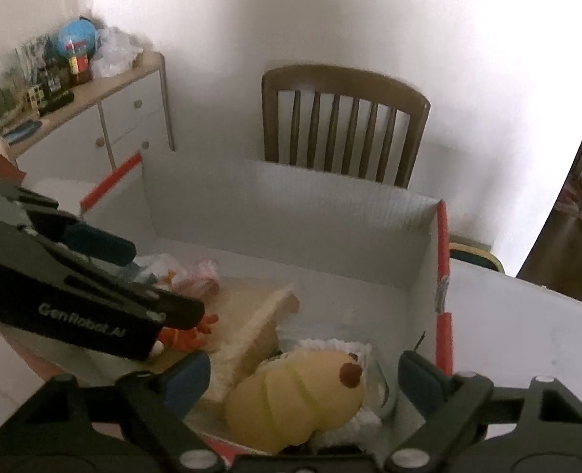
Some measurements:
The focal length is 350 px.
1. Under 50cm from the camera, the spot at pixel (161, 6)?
No
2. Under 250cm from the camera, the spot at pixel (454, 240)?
Yes
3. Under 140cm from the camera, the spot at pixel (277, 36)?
Yes
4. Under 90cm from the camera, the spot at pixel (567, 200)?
No
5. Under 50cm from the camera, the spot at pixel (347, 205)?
Yes
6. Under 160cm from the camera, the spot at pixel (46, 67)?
Yes
